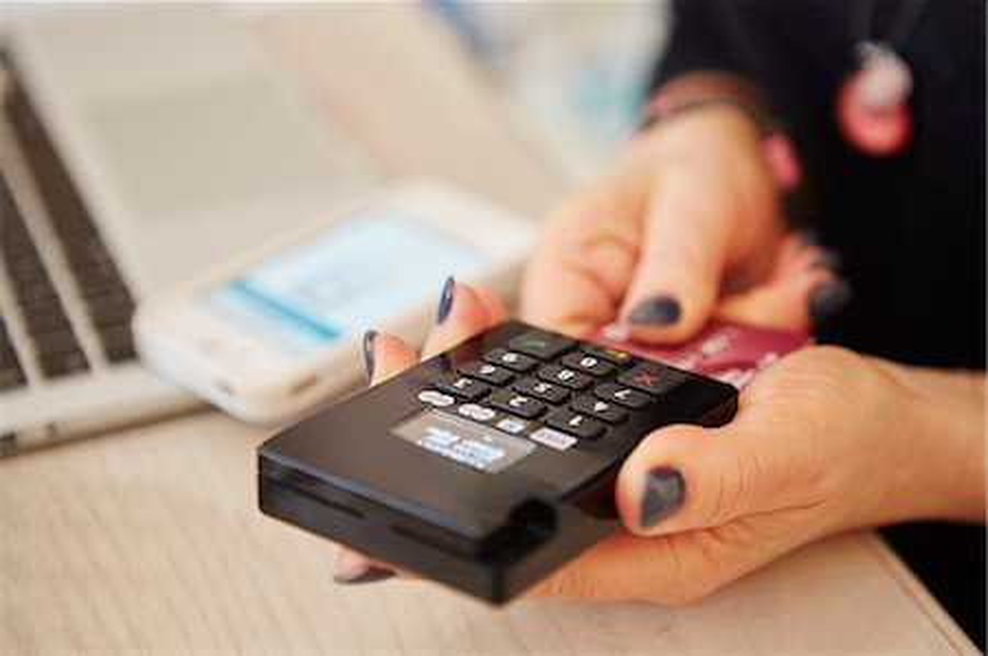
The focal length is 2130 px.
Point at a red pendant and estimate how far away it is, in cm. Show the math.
Position in the image: (877, 102)
Edge pixels: (877, 156), (879, 44)
Size in pixels = √((879 - 877)² + (156 - 44)²) = 112 px
True size ≈ 3.6 cm
Depth = focal length × true size / size in pixels = 2130 × 3.6 / 112 = 68.5 cm
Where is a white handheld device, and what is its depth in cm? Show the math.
Position in the image: (328, 299)
Edge pixels: (156, 369), (530, 220)
Size in pixels = √((530 - 156)² + (369 - 220)²) = 403 px
True size ≈ 11.9 cm
Depth = focal length × true size / size in pixels = 2130 × 11.9 / 403 = 62.9 cm
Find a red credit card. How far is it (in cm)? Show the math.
Position in the image: (714, 349)
Edge pixels: (585, 338), (811, 343)
Size in pixels = √((811 - 585)² + (343 - 338)²) = 226 px
True size ≈ 6.0 cm
Depth = focal length × true size / size in pixels = 2130 × 6.0 / 226 = 56.5 cm
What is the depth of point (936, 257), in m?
0.70
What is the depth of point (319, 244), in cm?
65.8
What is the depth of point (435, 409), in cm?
50.4
